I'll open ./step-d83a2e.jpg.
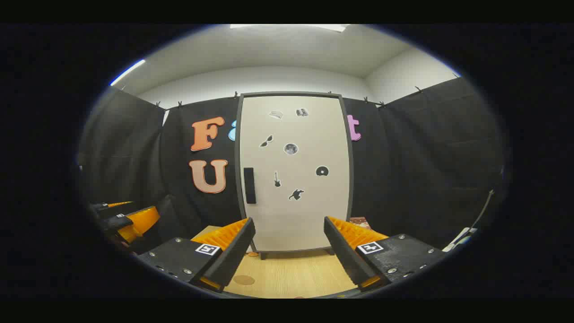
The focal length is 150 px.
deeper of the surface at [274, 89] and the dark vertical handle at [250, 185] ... The surface at [274, 89].
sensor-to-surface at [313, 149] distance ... 50 cm.
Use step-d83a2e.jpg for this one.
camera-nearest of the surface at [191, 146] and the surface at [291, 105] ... The surface at [291, 105].
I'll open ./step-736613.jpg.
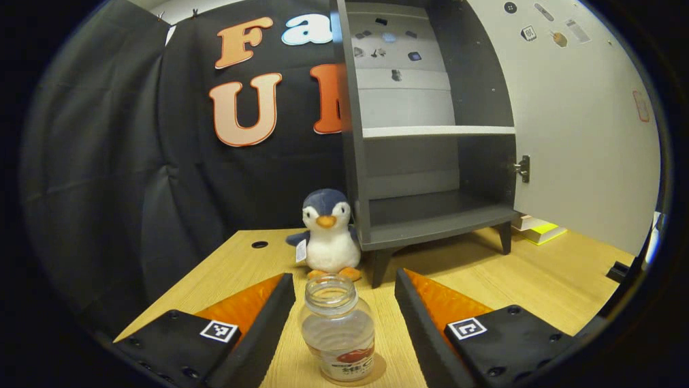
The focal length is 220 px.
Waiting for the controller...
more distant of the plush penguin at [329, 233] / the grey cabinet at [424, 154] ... The grey cabinet.
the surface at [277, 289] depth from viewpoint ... 12 cm.
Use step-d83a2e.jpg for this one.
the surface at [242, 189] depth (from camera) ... 47 cm.
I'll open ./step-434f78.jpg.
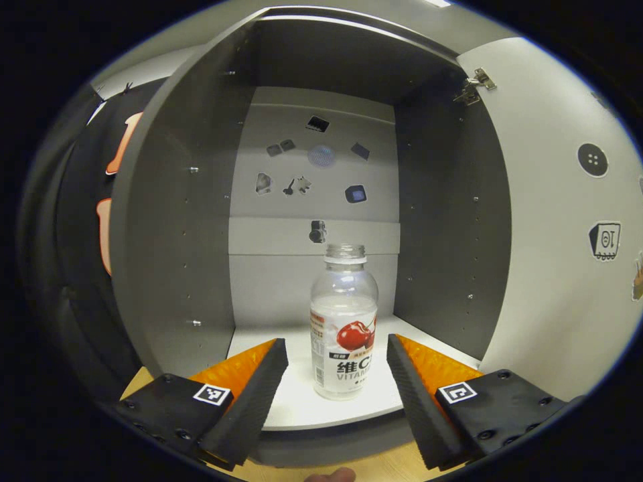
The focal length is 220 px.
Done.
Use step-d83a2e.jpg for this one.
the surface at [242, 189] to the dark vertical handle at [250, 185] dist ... 3 cm.
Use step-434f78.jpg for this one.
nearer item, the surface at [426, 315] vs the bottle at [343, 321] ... The bottle at [343, 321].
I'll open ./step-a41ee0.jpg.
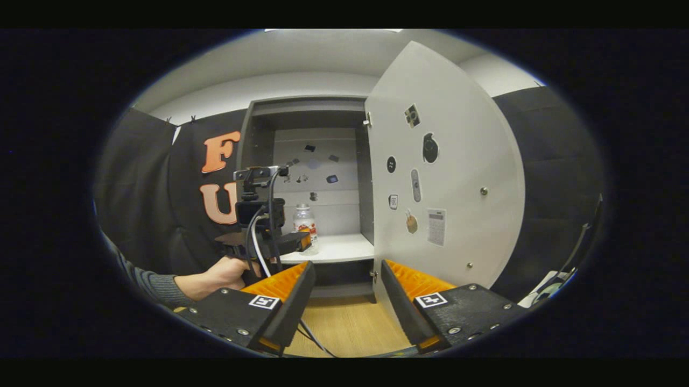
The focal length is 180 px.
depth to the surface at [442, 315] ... 4 cm.
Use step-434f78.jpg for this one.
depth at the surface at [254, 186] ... 38 cm.
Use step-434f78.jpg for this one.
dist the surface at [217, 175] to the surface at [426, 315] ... 44 cm.
